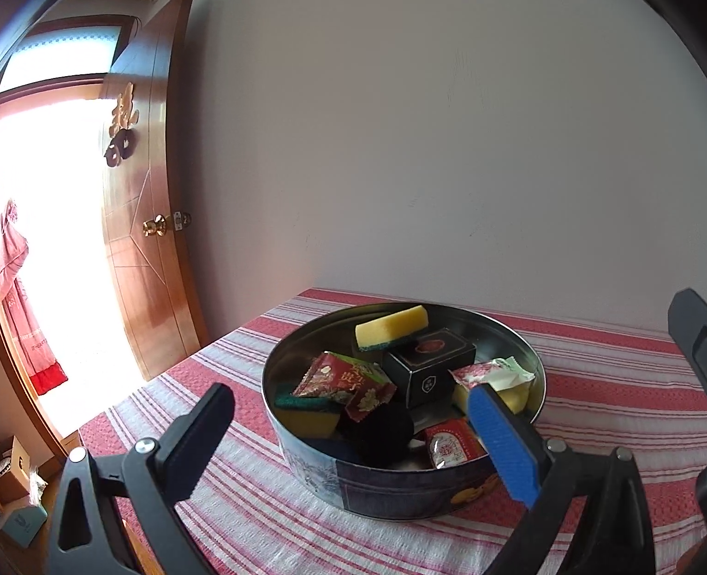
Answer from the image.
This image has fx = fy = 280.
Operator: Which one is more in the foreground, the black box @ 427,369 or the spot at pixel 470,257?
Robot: The black box @ 427,369.
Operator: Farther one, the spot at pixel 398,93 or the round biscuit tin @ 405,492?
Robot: The spot at pixel 398,93.
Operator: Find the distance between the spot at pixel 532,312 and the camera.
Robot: 45.7 centimeters.
